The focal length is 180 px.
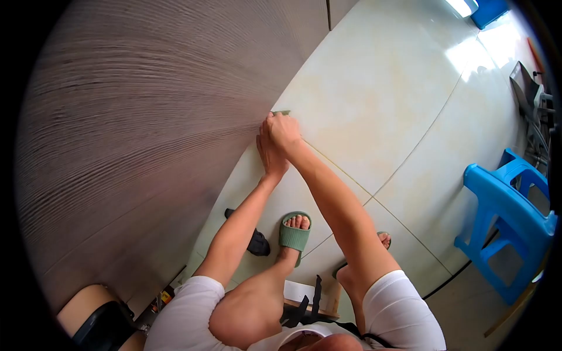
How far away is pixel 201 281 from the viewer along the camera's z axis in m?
0.210

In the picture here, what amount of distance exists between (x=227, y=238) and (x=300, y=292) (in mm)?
437

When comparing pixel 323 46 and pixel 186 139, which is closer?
pixel 186 139

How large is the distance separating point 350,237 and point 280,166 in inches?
10.31

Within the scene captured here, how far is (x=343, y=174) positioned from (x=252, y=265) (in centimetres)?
49.5

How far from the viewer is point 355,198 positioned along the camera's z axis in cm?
28.2

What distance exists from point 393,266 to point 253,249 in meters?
0.541

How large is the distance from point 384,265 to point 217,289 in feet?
0.808

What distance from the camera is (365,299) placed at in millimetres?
178

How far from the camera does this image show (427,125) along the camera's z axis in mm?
400

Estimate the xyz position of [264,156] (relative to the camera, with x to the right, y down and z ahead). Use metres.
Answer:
(-0.064, -0.038, 0.481)

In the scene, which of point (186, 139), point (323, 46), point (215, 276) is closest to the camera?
point (186, 139)

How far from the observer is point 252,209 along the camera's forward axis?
377 mm

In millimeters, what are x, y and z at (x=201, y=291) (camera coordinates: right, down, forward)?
(-122, 171, 188)

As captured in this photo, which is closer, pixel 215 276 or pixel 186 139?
pixel 186 139

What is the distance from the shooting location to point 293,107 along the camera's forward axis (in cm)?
47.8

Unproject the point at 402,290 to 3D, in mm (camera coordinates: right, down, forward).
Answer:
(148, 155, 158)

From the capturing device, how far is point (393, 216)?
0.503 metres

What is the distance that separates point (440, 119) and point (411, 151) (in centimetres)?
15.2

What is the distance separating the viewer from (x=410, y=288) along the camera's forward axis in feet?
0.522

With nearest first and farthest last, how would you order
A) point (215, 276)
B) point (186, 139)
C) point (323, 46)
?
point (186, 139)
point (215, 276)
point (323, 46)

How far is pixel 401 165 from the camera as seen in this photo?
0.455m

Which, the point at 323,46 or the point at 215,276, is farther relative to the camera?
the point at 323,46
